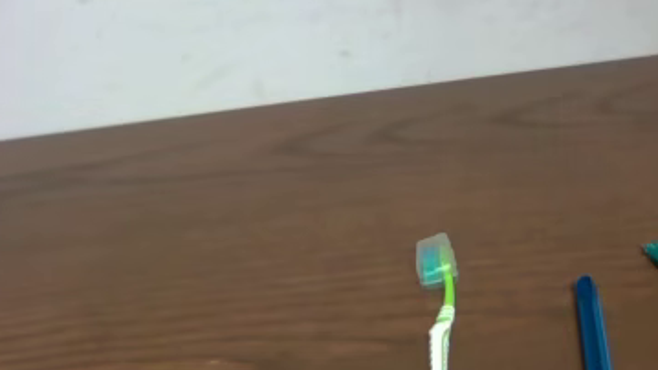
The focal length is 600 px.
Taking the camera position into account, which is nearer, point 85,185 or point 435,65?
point 85,185

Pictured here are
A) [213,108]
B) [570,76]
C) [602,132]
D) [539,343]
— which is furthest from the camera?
[213,108]

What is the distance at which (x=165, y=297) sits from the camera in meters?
0.394

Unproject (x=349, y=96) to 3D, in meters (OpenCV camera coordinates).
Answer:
(0.023, -0.091, 0.617)

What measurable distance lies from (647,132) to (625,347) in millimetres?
244

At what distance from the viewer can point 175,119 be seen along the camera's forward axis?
24.82 inches

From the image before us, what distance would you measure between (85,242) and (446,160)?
0.279 m

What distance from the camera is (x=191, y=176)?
52.4 centimetres

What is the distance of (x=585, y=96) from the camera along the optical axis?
1.766 ft

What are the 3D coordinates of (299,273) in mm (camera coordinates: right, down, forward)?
(-17, 58, 392)

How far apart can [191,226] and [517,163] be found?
0.254 meters

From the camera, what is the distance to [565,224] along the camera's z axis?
0.385 m

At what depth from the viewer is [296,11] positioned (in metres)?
0.578

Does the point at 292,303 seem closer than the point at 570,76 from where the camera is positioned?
Yes

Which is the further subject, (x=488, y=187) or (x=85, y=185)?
(x=85, y=185)

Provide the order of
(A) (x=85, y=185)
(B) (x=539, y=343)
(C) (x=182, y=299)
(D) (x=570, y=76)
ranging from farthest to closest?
1. (D) (x=570, y=76)
2. (A) (x=85, y=185)
3. (C) (x=182, y=299)
4. (B) (x=539, y=343)

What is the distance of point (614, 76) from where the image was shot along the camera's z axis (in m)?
0.568

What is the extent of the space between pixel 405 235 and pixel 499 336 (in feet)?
0.364

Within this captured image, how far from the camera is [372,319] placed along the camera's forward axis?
34.4 centimetres

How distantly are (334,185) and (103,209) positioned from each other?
184 mm

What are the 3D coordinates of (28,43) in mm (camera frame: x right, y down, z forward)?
(-273, -131, 596)

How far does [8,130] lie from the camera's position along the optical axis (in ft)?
2.120

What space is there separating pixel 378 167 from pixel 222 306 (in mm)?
177
